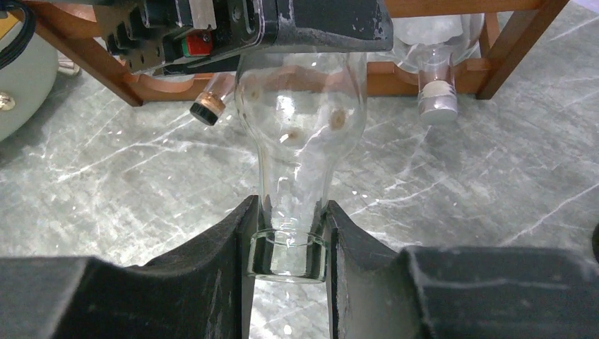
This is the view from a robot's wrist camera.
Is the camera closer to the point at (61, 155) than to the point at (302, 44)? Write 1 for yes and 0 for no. 0
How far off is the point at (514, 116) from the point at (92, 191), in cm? 48.0 cm
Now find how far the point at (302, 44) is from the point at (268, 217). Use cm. 6.5 cm
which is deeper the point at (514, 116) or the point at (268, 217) the point at (514, 116)
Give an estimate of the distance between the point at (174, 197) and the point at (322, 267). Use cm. 27.0 cm
